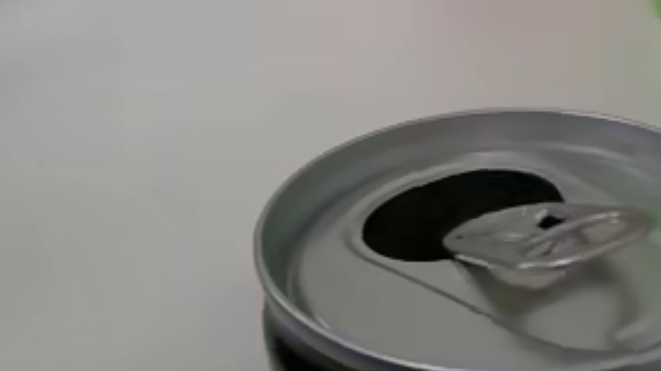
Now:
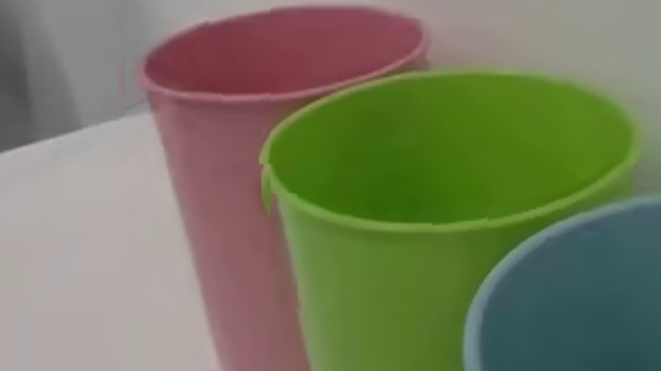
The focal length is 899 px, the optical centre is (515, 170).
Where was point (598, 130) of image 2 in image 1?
out of view
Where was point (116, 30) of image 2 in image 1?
out of view
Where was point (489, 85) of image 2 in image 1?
out of view
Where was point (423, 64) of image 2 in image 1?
out of view
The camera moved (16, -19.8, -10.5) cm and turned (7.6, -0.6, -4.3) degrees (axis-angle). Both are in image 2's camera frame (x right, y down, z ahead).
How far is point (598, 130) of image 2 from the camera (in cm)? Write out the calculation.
Match in image 1: out of view, so can't triangulate
Depth ≈ 42.5 cm
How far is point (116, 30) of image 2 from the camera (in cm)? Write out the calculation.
Match in image 1: out of view, so can't triangulate
Depth ≈ 114.7 cm
